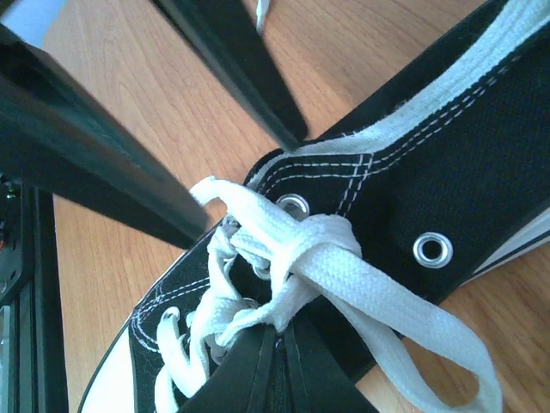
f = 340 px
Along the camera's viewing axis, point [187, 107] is 224 mm out.
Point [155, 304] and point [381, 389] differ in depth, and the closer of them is point [381, 389].
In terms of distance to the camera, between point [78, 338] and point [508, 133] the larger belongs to point [78, 338].
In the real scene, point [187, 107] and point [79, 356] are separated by 181 mm, point to point.
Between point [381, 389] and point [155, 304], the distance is 94 mm.
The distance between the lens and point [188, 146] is 212 mm.
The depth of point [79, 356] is 223 mm.
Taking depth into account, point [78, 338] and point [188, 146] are 153 mm apart.
